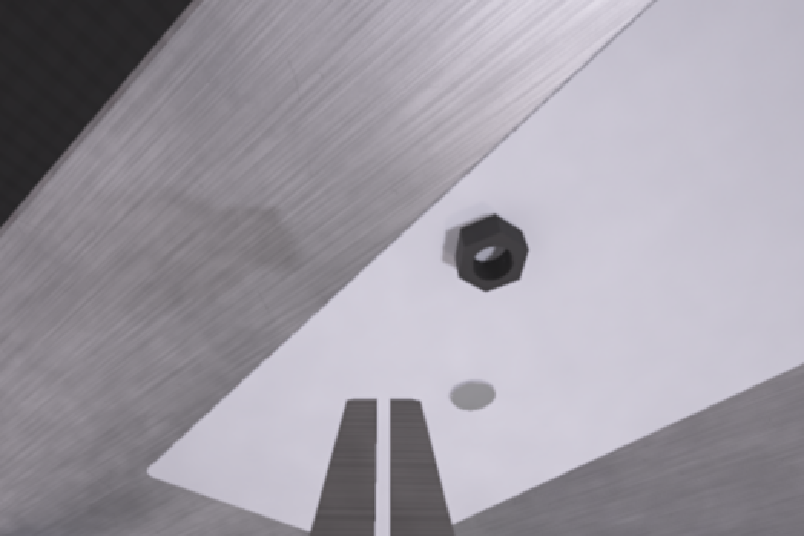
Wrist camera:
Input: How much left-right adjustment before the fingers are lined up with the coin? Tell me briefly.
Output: From here, 4.8 cm right.
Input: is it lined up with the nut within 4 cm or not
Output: No
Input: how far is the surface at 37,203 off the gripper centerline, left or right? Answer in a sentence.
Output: My estimate is 13.4 cm left.
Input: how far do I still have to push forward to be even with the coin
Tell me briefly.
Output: 9.8 cm from the fingertips.
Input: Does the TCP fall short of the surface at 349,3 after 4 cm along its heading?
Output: Yes
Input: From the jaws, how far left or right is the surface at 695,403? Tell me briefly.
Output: Should be 17.8 cm right.
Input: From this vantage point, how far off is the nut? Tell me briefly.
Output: 21.2 cm from the camera.
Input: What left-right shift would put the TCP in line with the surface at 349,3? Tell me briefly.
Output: From here, 1.1 cm left.
